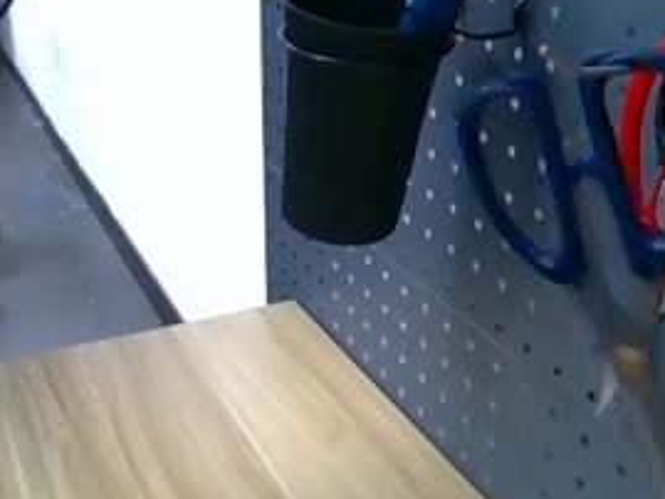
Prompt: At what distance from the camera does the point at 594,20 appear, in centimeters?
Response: 40.6 centimeters

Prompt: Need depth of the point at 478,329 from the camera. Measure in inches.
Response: 22.0 inches

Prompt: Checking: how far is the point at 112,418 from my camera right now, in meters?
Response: 0.634 meters

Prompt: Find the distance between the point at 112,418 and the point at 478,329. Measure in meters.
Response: 0.245 meters

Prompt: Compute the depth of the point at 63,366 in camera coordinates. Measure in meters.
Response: 0.692 meters

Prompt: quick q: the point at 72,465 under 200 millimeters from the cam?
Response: no

